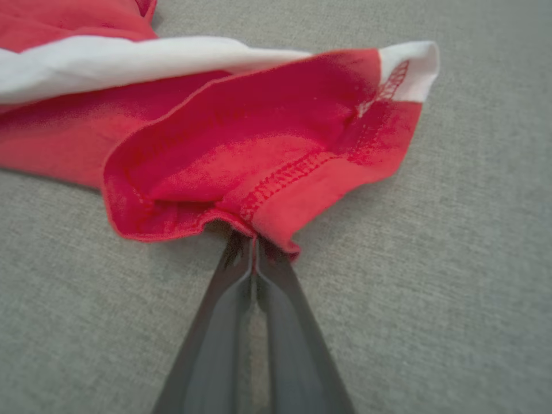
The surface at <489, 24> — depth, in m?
0.179 m

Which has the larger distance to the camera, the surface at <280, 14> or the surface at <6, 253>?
the surface at <280, 14>

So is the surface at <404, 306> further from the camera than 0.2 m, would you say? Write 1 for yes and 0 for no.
0

